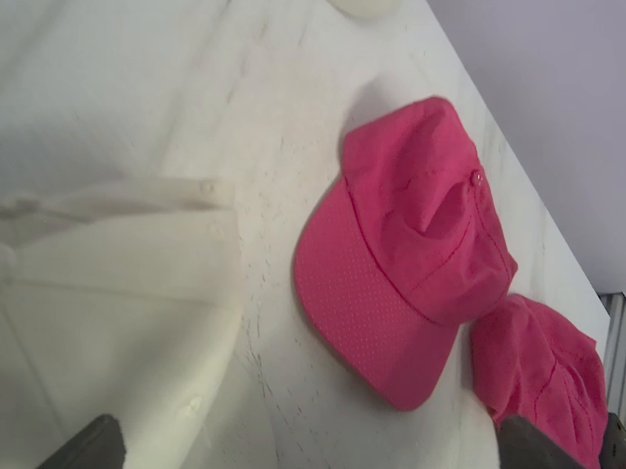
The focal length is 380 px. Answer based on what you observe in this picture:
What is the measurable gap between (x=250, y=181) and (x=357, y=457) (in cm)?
20.6

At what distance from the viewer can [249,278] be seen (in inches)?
10.55

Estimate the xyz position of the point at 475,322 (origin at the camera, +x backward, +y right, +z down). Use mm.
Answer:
(-396, 168, 85)

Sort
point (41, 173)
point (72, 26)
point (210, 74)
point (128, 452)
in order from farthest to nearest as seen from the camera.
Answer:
point (210, 74) > point (72, 26) > point (41, 173) > point (128, 452)

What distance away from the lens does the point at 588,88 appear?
51.4 centimetres

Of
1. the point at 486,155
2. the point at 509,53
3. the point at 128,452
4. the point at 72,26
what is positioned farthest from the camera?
the point at 509,53

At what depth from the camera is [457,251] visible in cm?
30.5

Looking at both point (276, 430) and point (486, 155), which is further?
point (486, 155)

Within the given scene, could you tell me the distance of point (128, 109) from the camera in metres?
0.248

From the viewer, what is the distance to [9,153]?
0.675ft

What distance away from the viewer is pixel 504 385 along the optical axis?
1.145ft

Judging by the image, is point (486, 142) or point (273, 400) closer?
point (273, 400)

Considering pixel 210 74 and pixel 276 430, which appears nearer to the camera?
pixel 276 430

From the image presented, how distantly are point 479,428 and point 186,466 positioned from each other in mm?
275

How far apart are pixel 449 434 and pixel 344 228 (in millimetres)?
196

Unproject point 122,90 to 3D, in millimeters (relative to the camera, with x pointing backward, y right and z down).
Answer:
(-248, -125, -89)

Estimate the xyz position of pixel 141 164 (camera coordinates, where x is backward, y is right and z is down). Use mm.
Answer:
(-245, -111, -43)

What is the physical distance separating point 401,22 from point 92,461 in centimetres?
50.5

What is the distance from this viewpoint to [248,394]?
249 millimetres

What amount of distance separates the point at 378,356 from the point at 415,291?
0.057 meters

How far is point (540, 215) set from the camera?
1.796 feet

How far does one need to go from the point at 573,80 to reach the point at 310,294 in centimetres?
49.5

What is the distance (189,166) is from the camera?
0.262m
